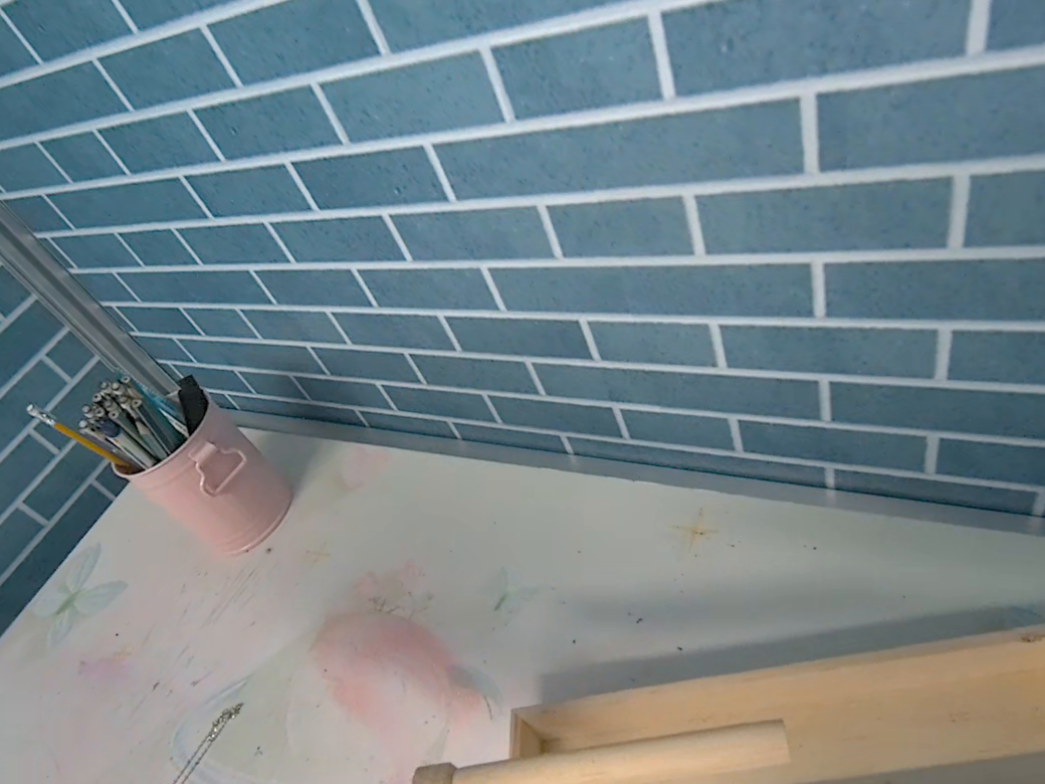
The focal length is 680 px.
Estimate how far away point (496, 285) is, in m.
0.475
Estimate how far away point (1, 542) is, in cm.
71.9
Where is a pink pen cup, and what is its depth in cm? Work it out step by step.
Position in the image: (213, 485)
Edges: (178, 448), (260, 541)
Apparent size = √((260 - 178)² + (541 - 448)²) = 124 px
Real size ≈ 11.1 cm
Distance from the camera = focal length × real size / apparent size = 680 × 11.1 / 124 = 60.9 cm
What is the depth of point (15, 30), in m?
0.472
